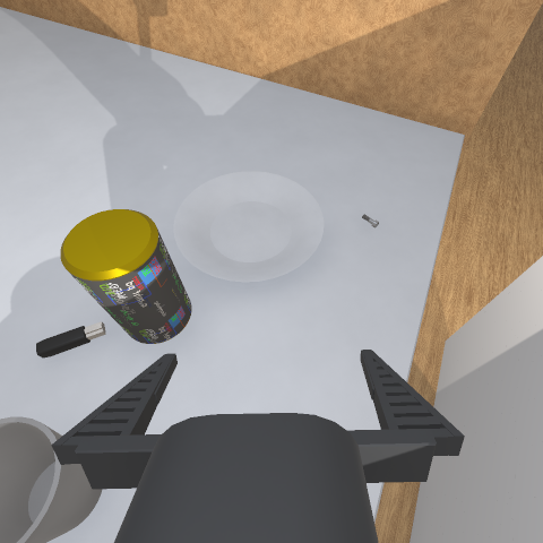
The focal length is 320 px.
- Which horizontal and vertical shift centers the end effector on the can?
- left by 10.1 centimeters, then up by 0.7 centimeters
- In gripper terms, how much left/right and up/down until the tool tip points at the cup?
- left by 18.7 centimeters, then down by 13.0 centimeters
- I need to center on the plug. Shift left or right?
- left
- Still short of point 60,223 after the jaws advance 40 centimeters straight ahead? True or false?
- false
